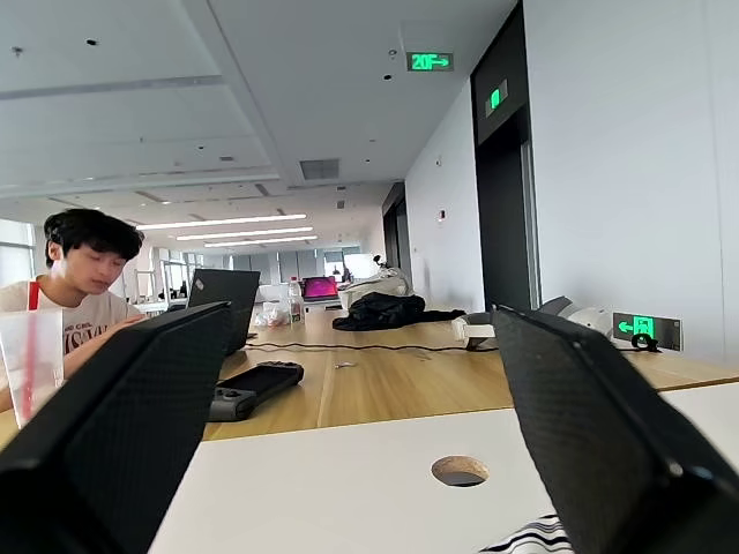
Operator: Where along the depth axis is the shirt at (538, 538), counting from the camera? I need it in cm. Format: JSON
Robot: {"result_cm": 22.4}
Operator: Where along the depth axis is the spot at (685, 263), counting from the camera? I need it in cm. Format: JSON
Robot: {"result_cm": 125.4}
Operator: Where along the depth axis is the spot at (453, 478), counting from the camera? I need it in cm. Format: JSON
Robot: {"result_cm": 30.3}
